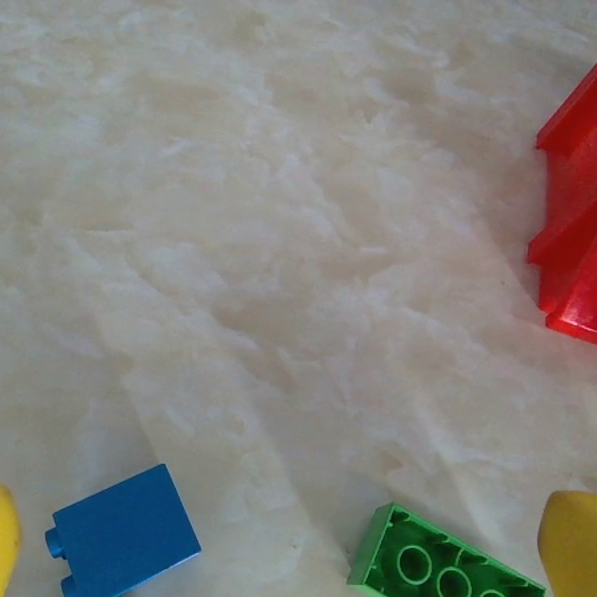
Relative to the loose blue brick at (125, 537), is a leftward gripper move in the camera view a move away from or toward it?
toward
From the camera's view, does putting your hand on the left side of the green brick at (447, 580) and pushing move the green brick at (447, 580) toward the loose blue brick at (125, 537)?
no
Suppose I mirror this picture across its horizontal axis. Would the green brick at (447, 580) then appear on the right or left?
right
